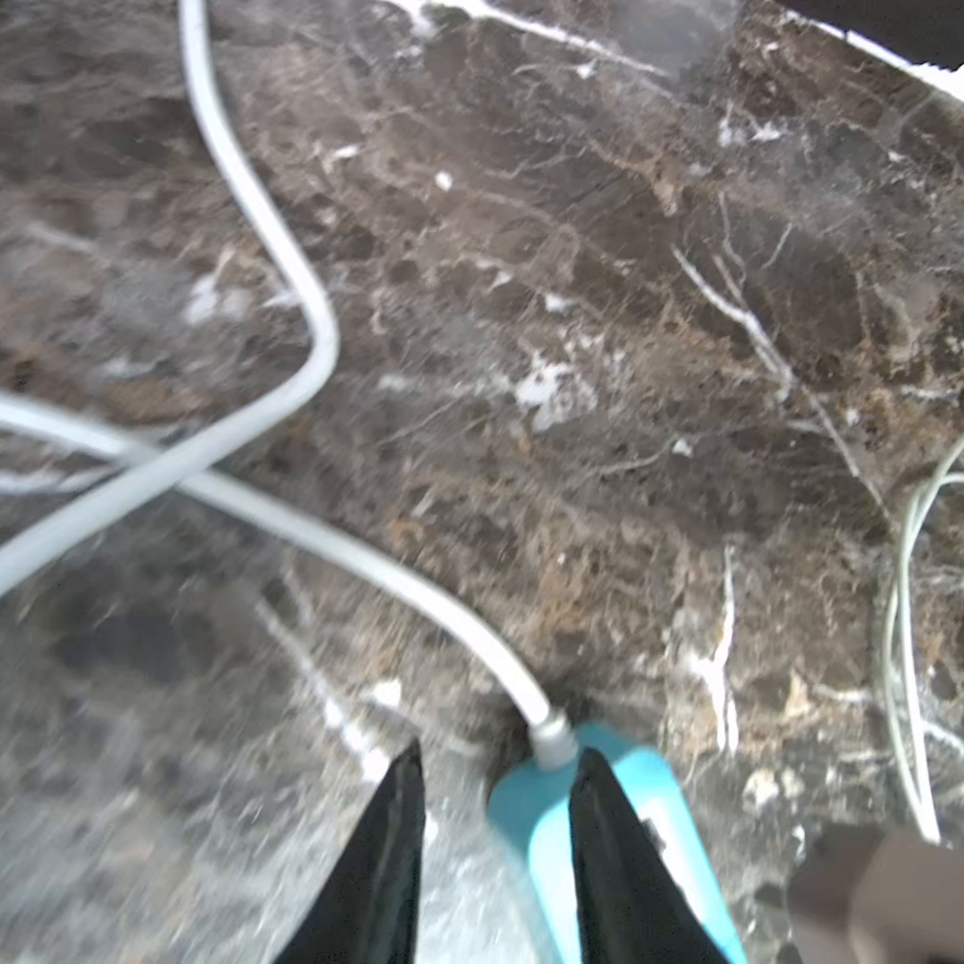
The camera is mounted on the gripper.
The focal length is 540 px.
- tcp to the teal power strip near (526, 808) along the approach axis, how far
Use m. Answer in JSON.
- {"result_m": 0.032}
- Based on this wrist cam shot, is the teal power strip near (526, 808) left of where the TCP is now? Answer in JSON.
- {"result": false}
